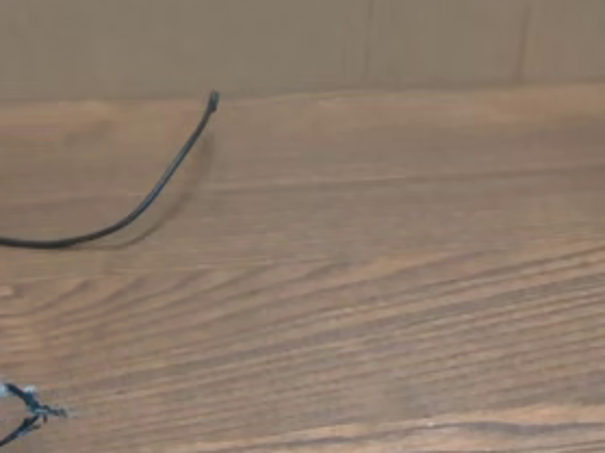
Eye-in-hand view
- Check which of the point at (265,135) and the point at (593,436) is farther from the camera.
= point at (265,135)
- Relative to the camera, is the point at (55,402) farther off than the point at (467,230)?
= Nope
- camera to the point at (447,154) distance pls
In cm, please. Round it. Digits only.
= 53
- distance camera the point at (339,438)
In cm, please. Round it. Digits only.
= 31
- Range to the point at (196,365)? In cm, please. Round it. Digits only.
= 34
